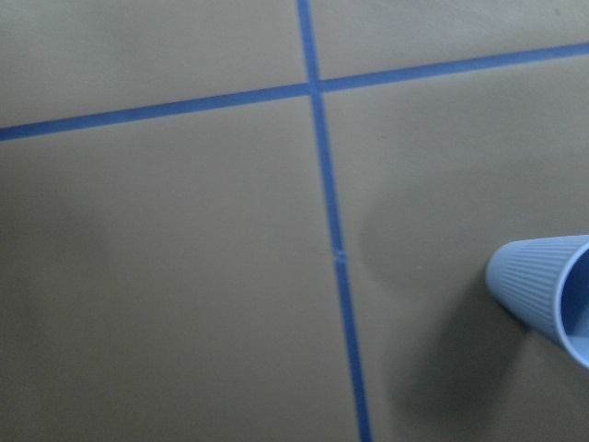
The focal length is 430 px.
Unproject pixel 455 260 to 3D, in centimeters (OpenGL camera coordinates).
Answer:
(11.6, -2.7, -31.1)

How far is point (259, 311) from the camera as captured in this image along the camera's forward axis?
30.6 cm

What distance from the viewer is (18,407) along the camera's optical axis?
30.1 centimetres

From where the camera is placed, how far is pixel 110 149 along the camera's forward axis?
0.976ft

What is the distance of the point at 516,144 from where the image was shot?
31.0 cm

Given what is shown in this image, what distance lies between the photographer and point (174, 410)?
1.004 ft

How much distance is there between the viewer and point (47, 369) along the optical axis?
0.30 metres

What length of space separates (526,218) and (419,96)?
119 mm

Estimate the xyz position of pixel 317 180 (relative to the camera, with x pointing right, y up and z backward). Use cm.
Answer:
(1.6, 3.1, -30.5)

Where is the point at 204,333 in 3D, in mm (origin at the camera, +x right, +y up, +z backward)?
(-64, -79, -305)

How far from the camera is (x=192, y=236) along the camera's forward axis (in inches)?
11.91

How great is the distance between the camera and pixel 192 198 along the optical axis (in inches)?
11.87

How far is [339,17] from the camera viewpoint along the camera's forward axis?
0.30 metres

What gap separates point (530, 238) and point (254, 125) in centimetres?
21.6

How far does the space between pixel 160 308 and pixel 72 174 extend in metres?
0.11

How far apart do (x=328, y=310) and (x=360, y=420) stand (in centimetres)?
8.5

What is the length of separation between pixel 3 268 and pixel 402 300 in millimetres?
283

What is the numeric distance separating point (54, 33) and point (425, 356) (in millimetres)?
347
